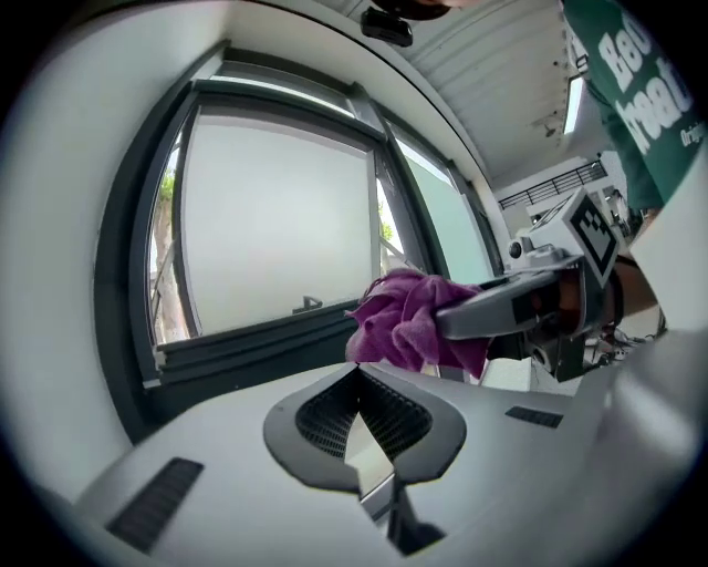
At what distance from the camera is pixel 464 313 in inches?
4.52

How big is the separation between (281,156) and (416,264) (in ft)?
2.128

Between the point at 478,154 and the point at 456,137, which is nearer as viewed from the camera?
the point at 456,137

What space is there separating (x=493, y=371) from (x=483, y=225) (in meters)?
1.758

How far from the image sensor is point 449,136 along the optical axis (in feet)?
4.410

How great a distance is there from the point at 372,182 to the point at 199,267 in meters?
0.773

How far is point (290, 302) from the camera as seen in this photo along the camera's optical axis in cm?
55.9

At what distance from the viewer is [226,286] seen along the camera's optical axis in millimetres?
426

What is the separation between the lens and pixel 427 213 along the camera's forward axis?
25.20 inches

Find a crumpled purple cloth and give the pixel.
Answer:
(407, 321)

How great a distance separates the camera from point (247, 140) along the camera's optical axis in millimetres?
411

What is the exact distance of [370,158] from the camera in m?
0.713

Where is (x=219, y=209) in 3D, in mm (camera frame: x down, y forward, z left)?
(-214, 398, 406)

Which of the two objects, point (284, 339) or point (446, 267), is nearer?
point (284, 339)

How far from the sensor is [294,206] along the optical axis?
21.50 inches

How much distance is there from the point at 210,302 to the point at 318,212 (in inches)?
18.77

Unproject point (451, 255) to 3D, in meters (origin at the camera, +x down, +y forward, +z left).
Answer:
(-0.185, 1.082, -0.682)

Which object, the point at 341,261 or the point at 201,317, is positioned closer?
the point at 201,317
